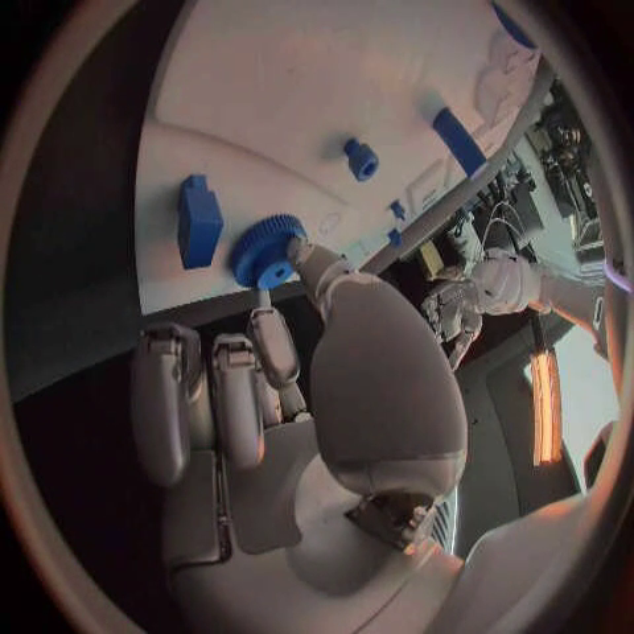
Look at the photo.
Q1. Locate a small blue block and estimate the distance from the camera (millimetres). Answer 'unknown' if you can't see it.
A1. (x=200, y=221), 48 mm

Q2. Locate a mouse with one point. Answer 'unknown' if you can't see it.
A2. unknown

Q3. Tell me the distance between the spot at pixel (x=190, y=321) and the spot at pixel (x=355, y=143).
A3. 190 mm

Q4. Say which is nearer to the lens: the spot at pixel (x=408, y=131) or the spot at pixel (x=155, y=316).
A4. the spot at pixel (x=408, y=131)

